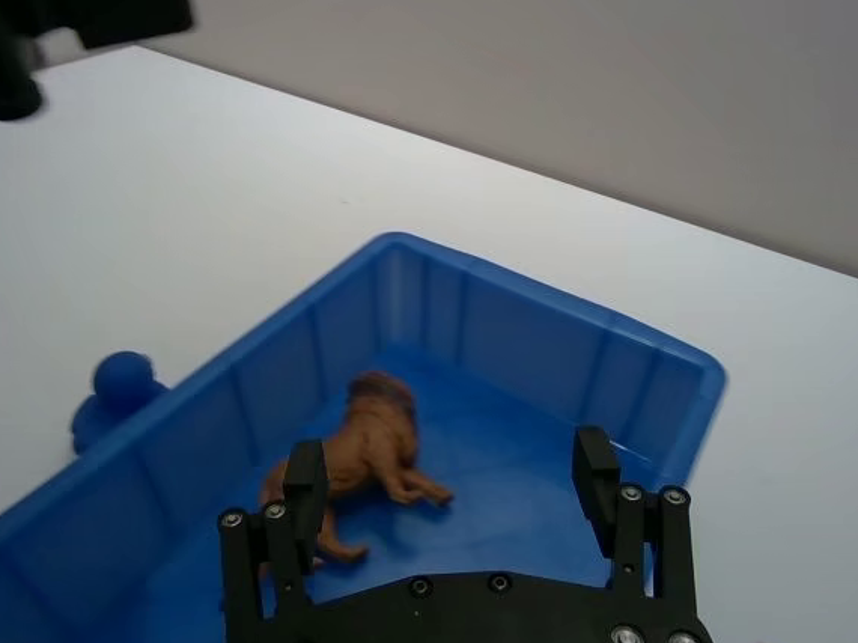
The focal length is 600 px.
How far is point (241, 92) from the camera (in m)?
0.63
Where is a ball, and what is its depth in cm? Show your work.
Location: (121, 383)
Endpoints: (71, 422), (151, 363)
Size in pixels = sqrt((151 - 71)**2 + (422 - 363)**2) = 99 px
Real size ~ 4.5 cm
Distance from the camera = focal length * real size / size in pixels = 600 * 4.5 / 99 = 27.3 cm
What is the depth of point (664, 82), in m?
0.43
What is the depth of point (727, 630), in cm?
23.8
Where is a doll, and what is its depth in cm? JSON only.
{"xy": [371, 438], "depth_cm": 25.7}
